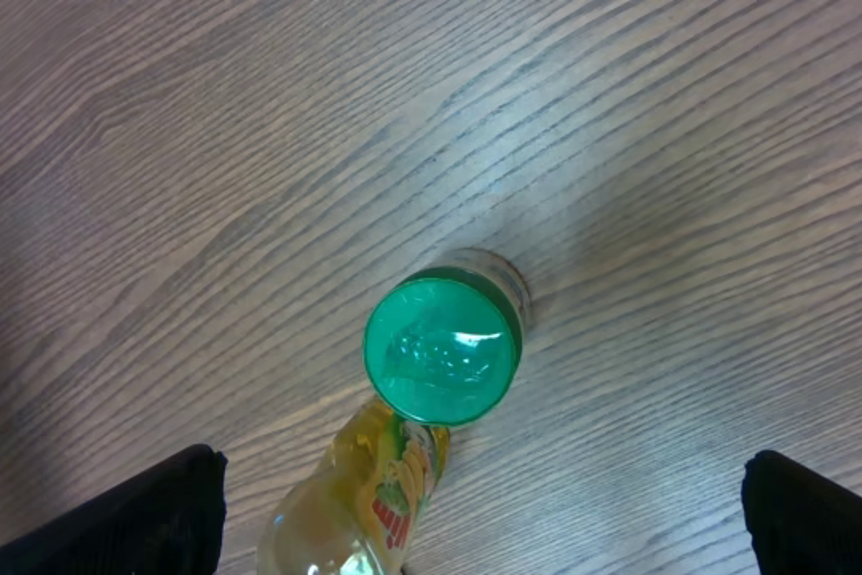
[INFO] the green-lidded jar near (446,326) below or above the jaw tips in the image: Above.
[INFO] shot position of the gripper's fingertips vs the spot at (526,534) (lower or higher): Higher.
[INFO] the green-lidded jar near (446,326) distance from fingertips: 4.6 inches.
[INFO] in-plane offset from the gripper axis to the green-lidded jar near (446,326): Left: 0.8 inches, down: 1.2 inches.
